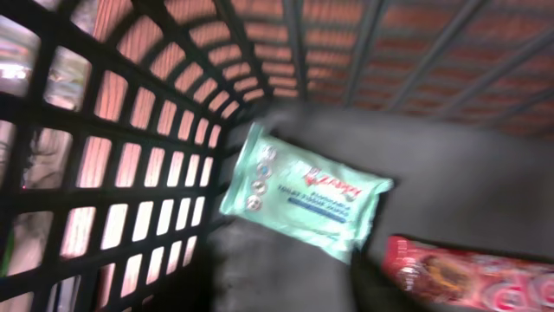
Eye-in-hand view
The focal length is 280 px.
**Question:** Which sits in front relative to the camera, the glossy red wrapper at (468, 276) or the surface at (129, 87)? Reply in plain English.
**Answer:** Looking at the glossy red wrapper at (468, 276) and the surface at (129, 87), what sits nearer the lens is the surface at (129, 87).

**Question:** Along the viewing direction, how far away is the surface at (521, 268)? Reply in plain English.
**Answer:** The camera sees the surface at (521, 268) at a depth of 21.4cm.

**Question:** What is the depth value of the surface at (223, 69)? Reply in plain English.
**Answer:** Measured from the camera, the surface at (223, 69) is 19.7cm away.

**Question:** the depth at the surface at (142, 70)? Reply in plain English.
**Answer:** Measured from the camera, the surface at (142, 70) is 15.1cm away.

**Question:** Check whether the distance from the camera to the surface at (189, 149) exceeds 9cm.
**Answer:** yes

